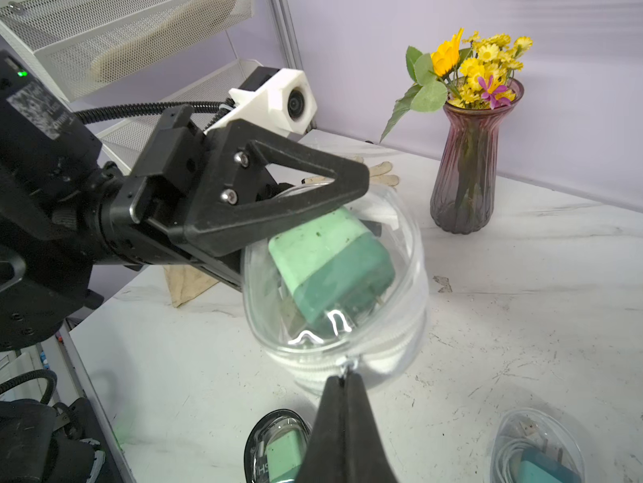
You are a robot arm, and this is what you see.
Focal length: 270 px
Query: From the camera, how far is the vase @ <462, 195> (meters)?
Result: 0.432
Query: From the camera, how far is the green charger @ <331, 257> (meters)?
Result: 0.110
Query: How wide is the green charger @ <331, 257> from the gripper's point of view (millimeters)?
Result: 41
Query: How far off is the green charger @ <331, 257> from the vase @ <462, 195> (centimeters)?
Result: 38.4
